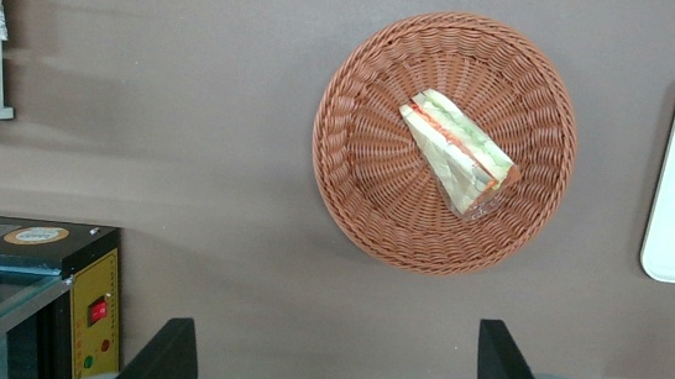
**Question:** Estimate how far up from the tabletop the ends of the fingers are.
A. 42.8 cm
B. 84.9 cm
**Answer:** A

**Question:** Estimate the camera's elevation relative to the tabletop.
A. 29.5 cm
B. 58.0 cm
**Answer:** B

